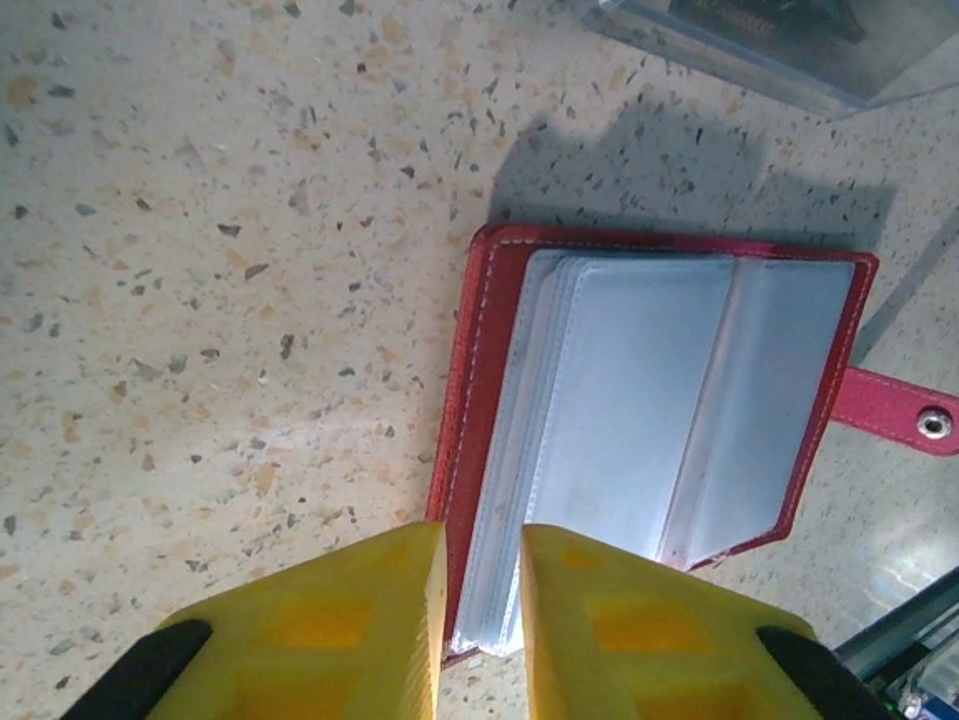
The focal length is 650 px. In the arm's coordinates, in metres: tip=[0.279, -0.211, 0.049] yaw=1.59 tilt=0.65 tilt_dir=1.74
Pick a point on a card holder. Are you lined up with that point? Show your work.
Card holder: pixel (657, 404)
Going straight down, the gripper lands at: (360, 439)
Offset right in the picture ≈ 0.070 m
Offset up in the picture ≈ -0.009 m, ignoring height (the point only appears above the landing spot because of the viewpoint)
Picture right, in the arm's axes = (cos(yaw), sin(yaw)) = (cos(1.59), sin(1.59)) = (-0.019, 1.000)
Picture up, in the arm's axes = (-sin(yaw), cos(yaw)) = (-1.000, -0.019)
Move = offset right × picture right + offset up × picture up = 0.070 × (-0.019, 1.000) + (-0.009) × (-1.000, -0.019) = (0.008, 0.070) m
New position = tip + move = (0.279, -0.211) + (0.008, 0.070) = (0.287, -0.141) m
Distance to move = √(0.008² + 0.070²) = 0.070 m
Lined up (within 0.02 m)? 0.070 ≥ 0.02, so no
